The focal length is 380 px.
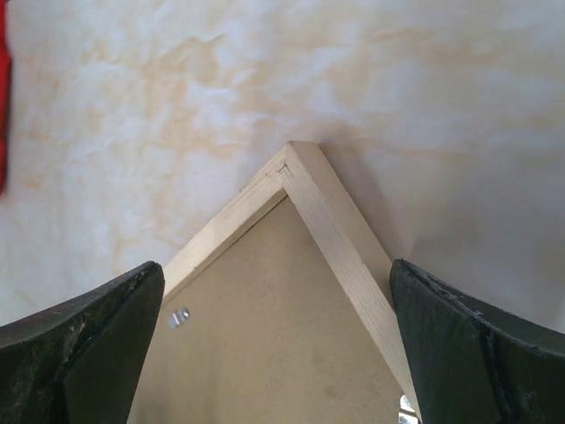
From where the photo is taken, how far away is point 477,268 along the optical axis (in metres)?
0.14

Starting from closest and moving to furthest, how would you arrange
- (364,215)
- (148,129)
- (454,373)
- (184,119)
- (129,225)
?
(454,373) < (364,215) < (184,119) < (148,129) < (129,225)

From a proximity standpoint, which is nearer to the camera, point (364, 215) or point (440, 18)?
point (440, 18)

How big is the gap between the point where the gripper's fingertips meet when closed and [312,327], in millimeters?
49

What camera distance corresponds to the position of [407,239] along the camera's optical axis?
15.7cm

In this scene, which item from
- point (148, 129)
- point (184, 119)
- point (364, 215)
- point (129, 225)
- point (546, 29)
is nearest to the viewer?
point (546, 29)

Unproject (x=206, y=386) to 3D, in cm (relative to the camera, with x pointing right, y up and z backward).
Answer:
(-4.8, -10.9, -23.8)

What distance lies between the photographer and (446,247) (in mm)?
148

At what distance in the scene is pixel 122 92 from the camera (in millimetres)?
280

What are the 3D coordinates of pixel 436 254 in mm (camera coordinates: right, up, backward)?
(61, -17, -150)

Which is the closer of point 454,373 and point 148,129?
point 454,373

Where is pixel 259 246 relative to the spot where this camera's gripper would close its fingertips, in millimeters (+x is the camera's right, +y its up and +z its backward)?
(-9, 4, -47)

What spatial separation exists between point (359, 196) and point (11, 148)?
1.423 feet

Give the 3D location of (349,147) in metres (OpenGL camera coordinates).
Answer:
(0.030, 0.028, -0.170)

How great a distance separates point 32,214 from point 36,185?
3.6 centimetres

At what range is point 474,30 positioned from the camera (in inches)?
5.29

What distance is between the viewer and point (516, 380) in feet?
0.23

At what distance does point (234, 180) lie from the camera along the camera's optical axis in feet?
0.71

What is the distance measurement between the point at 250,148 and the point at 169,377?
0.559 ft

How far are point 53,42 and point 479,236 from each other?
379mm

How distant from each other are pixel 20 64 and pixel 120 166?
21.4cm

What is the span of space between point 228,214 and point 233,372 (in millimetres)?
98

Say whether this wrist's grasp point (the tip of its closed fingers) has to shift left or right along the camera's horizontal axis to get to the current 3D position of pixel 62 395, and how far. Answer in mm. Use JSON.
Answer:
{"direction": "left", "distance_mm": 44}

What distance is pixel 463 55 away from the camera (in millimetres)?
137

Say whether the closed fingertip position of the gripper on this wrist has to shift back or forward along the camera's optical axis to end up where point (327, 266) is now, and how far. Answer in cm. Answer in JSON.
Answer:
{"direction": "forward", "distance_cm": 2.3}

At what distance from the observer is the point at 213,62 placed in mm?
218

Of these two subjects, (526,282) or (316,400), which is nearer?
(526,282)
